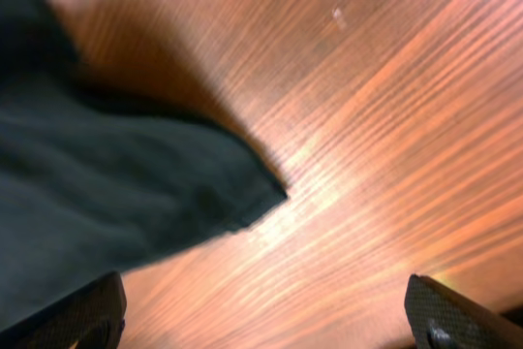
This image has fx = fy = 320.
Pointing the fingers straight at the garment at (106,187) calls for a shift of 3.3 inches left and 0.0 inches up.
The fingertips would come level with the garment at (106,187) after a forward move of 2.6 inches.
